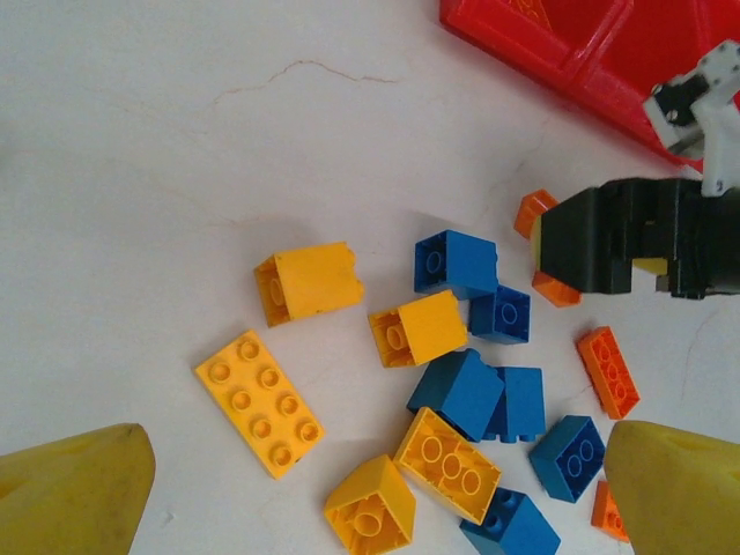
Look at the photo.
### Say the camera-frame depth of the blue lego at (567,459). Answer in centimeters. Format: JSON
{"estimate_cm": 28.8}

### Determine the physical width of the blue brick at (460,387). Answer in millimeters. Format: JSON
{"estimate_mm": 42}

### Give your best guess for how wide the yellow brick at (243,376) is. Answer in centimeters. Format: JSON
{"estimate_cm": 3.1}

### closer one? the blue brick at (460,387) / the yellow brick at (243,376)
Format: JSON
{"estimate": "yellow brick"}

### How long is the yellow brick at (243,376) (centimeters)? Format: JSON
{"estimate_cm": 6.2}

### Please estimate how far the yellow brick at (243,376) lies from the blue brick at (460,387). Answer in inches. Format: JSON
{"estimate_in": 4.4}

